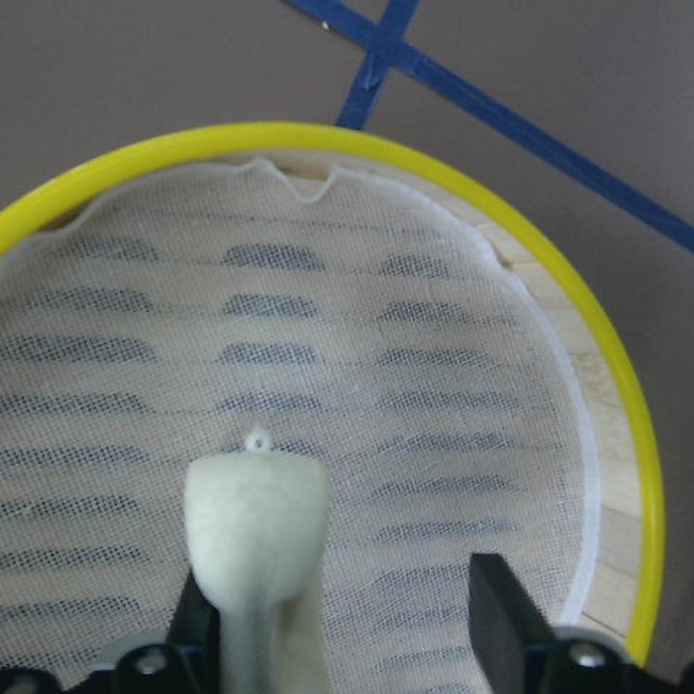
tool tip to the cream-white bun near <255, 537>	35 mm
